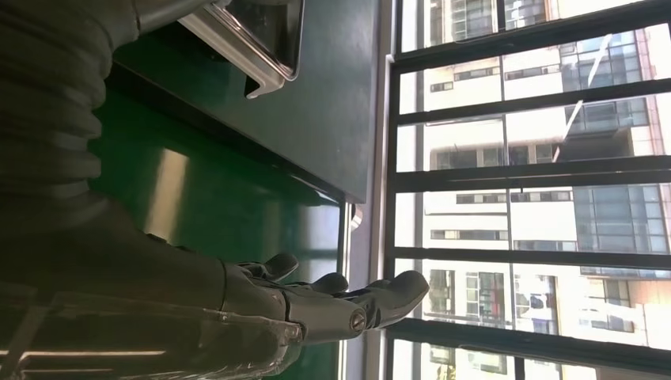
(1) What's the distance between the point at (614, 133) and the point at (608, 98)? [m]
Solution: Approximately 0.16 m.
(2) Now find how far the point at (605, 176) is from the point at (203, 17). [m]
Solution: Approximately 1.80 m.
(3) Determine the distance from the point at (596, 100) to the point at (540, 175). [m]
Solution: Approximately 0.40 m.
